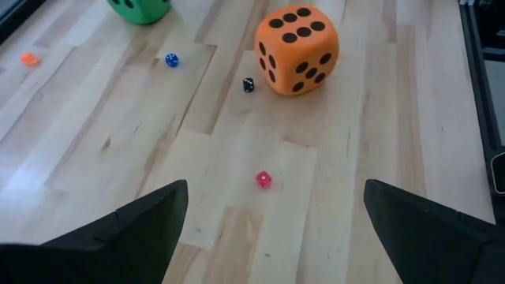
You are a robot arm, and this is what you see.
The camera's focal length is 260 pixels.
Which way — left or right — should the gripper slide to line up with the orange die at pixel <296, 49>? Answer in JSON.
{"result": "right"}
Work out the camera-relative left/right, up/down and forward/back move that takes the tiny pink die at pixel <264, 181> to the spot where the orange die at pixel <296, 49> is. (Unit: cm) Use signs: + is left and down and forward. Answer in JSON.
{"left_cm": -3.4, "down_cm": -14.3, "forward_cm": 0.1}
